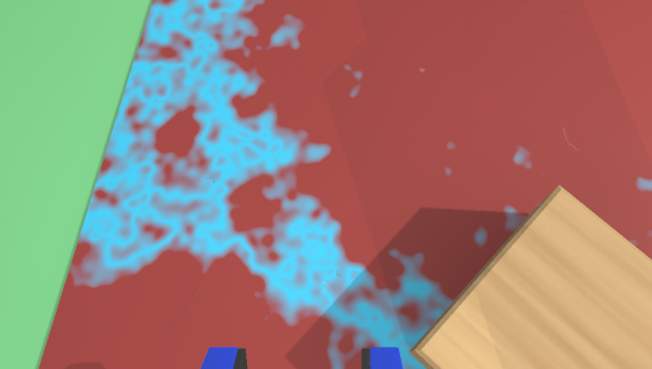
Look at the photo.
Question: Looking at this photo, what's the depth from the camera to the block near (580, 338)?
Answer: 5.8 in

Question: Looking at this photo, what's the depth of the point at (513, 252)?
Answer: 6.1 in

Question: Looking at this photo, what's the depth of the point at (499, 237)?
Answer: 7.4 in

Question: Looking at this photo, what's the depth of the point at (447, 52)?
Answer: 8.0 in

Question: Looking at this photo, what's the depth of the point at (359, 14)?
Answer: 8.2 in

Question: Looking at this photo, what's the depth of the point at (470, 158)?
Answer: 7.7 in

